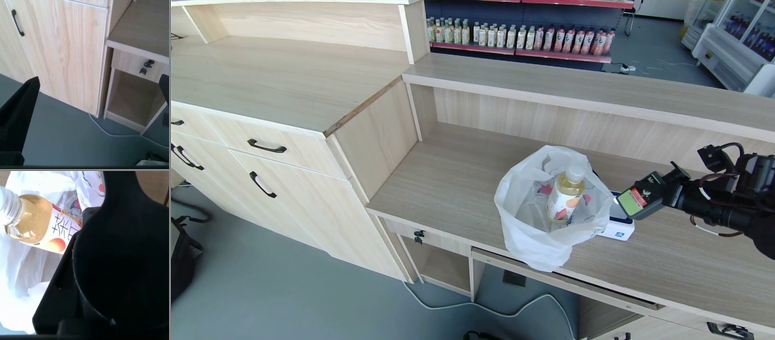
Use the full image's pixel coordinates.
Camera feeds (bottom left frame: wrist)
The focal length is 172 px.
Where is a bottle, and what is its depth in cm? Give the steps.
Pixel: (28, 221)
Edges: (18, 240), (40, 196)
Apparent span = √((40 - 18)² + (240 - 196)²) = 49 px
Physical span ≈ 6.2 cm
Depth = focal length × physical span / apparent span = 172 × 6.2 / 49 = 21.8 cm
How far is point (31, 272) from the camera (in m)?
0.357
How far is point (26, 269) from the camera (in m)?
0.366
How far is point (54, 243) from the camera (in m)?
0.234
